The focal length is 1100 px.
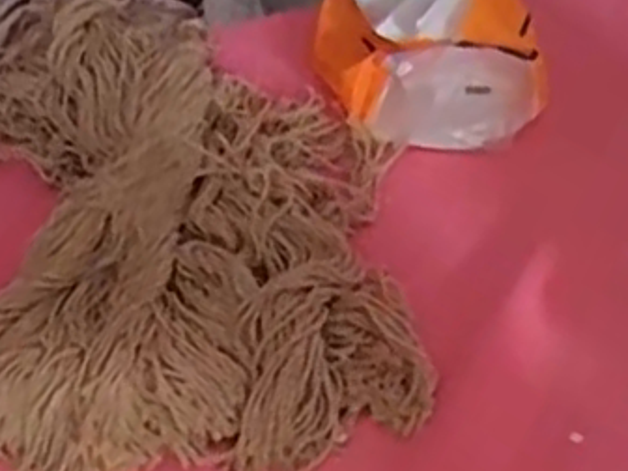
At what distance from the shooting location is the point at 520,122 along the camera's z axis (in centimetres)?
63.0

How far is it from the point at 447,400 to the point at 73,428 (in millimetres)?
156

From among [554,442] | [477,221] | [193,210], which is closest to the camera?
[554,442]

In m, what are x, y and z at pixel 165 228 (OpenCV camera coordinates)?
(-0.068, -0.003, 0.500)

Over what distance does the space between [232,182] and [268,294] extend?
0.08 meters

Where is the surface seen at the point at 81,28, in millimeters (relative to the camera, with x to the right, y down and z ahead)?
(-133, -118, 628)

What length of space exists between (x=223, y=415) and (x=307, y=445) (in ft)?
0.12

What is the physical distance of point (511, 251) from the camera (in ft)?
1.81

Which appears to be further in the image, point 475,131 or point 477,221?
point 475,131

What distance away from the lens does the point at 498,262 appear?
1.780 ft

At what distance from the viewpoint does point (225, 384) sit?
455 millimetres

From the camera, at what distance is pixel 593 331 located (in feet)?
1.67

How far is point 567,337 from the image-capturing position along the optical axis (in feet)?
1.66

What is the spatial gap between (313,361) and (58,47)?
0.851 feet

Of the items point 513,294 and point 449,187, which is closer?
point 513,294

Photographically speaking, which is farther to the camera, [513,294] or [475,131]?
[475,131]

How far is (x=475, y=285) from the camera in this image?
1.726ft

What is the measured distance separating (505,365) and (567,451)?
0.05 meters

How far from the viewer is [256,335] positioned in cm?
46.5

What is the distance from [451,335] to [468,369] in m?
0.02

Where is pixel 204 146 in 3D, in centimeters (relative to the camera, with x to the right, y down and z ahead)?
(-5.6, -4.5, 56.0)

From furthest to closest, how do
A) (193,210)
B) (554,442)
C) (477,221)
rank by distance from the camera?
(477,221)
(193,210)
(554,442)

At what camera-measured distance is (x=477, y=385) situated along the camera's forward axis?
1.553 feet
